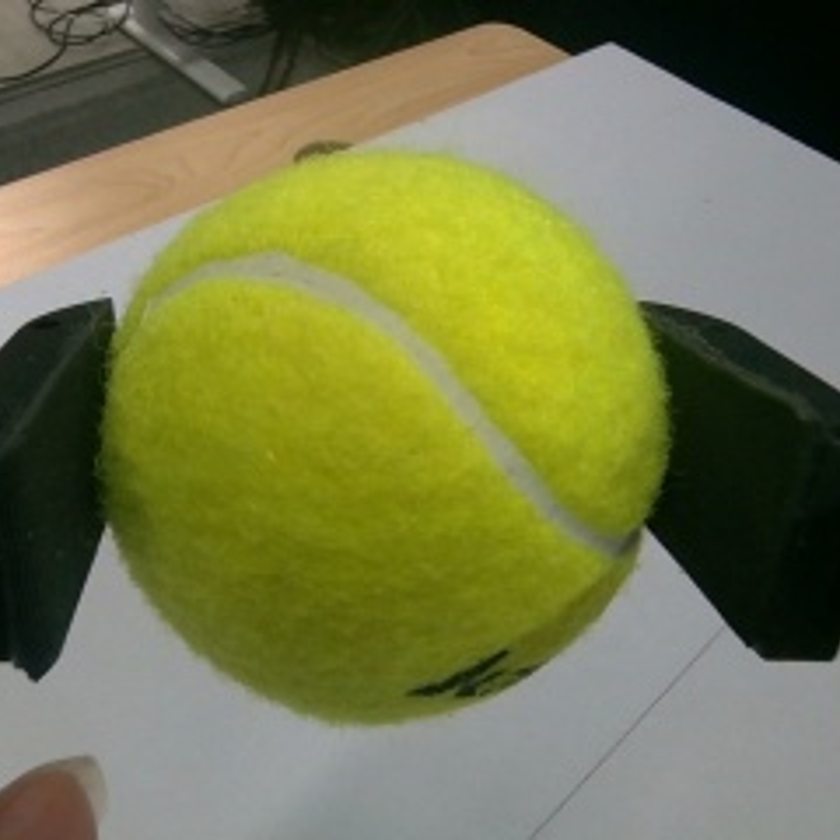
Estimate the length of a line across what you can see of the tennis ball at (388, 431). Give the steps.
Physical size ~ 6.9 cm
Edges: (126, 563), (636, 308)
Size in the image = sqrt((636 - 126)**2 + (563 - 308)**2) = 570 px
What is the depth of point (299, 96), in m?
0.515
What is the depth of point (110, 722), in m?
0.222
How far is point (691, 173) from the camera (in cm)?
45.2
